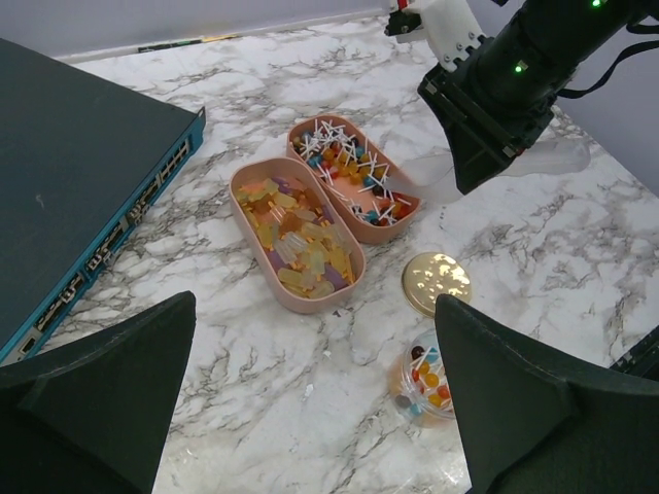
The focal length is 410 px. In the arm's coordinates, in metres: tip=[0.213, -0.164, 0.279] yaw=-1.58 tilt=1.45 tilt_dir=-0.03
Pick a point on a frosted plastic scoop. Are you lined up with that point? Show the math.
Frosted plastic scoop: at (559, 156)
Going straight down, the gripper lands at: (273, 429)
Error right in the image: about 0.222 m
Error up in the image: about 0.194 m
Image right, in the arm's axes = (cos(yaw), sin(yaw)) = (cos(-1.58), sin(-1.58)) = (-0.009, -1.000)
Image up, in the arm's axes = (-sin(yaw), cos(yaw)) = (1.000, -0.009)
Move = error right * image right + error up * image up = 0.222 * (-0.009, -1.000) + 0.194 * (1.000, -0.009) = (0.192, -0.224) m
New position = tip + move = (0.213, -0.164) + (0.192, -0.224) = (0.405, -0.388) m
Distance to move = sqrt(0.192^2 + (-0.224)^2) = 0.295 m
Lined up (within 0.02 m)? 0.295 >= 0.02, so no
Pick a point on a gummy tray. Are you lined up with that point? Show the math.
Gummy tray: at (278, 167)
Going straight down, the gripper lands at: (273, 429)
Error right in the image: about -0.018 m
Error up in the image: about 0.291 m
Image right, in the arm's axes = (cos(yaw), sin(yaw)) = (cos(-1.58), sin(-1.58)) = (-0.009, -1.000)
Image up, in the arm's axes = (-sin(yaw), cos(yaw)) = (1.000, -0.009)
Move = error right * image right + error up * image up = -0.018 * (-0.009, -1.000) + 0.291 * (1.000, -0.009) = (0.291, 0.015) m
New position = tip + move = (0.213, -0.164) + (0.291, 0.015) = (0.504, -0.149) m
Distance to move = sqrt(0.291^2 + 0.015^2) = 0.291 m
Lined up (within 0.02 m)? 0.291 >= 0.02, so no
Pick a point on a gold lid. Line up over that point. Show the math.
Gold lid: at (430, 275)
Going straight down, the gripper lands at: (273, 429)
Error right in the image: about 0.172 m
Error up in the image: about 0.173 m
Image right, in the arm's axes = (cos(yaw), sin(yaw)) = (cos(-1.58), sin(-1.58)) = (-0.009, -1.000)
Image up, in the arm's axes = (-sin(yaw), cos(yaw)) = (1.000, -0.009)
Move = error right * image right + error up * image up = 0.172 * (-0.009, -1.000) + 0.173 * (1.000, -0.009) = (0.171, -0.174) m
New position = tip + move = (0.213, -0.164) + (0.171, -0.174) = (0.384, -0.338) m
Distance to move = sqrt(0.171^2 + (-0.174)^2) = 0.244 m
Lined up already (within 0.02 m)? 0.244 >= 0.02, so no
